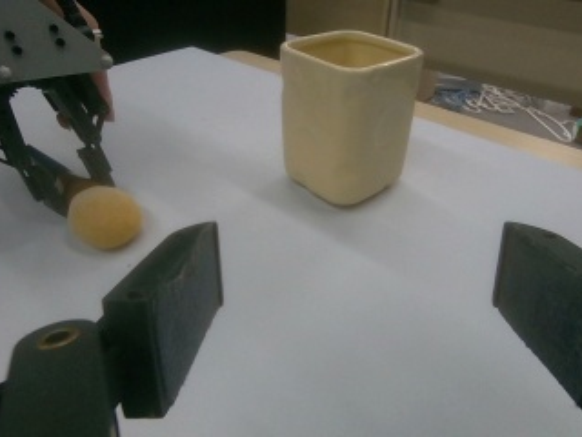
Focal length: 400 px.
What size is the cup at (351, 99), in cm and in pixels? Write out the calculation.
Physical size ≈ 13.8 cm
Edges: (351, 31), (351, 203)
Size in pixels = 203 - 31 = 172 px
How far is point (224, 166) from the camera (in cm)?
35.7
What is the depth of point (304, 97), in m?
0.276
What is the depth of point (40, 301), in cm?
23.2
